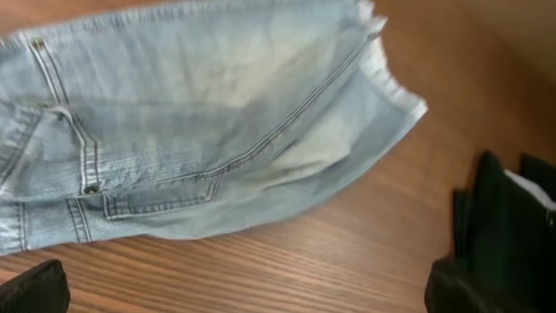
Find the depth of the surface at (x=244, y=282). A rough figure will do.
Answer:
Maybe 41 centimetres.
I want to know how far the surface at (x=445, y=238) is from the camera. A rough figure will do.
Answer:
The surface at (x=445, y=238) sits about 61 centimetres away.
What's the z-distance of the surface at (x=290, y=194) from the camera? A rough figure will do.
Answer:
I'd estimate 44 centimetres.
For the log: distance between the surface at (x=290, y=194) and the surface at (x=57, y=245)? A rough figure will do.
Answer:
25 centimetres
